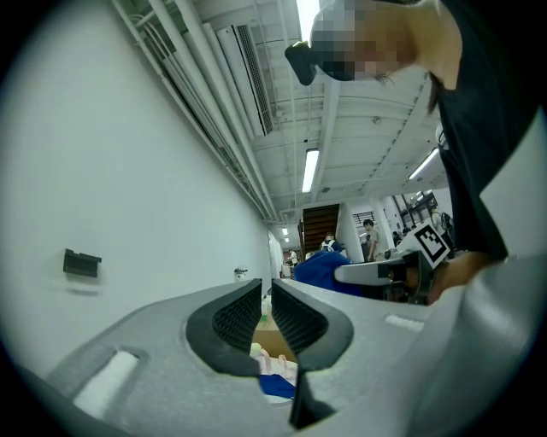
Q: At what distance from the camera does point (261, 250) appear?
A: Point (261, 250) sits about 3.43 metres away.
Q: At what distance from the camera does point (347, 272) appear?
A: Point (347, 272) sits about 0.15 metres away.
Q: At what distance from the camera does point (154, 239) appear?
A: Point (154, 239) sits about 0.69 metres away.
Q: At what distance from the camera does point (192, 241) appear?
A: Point (192, 241) sits about 1.07 metres away.
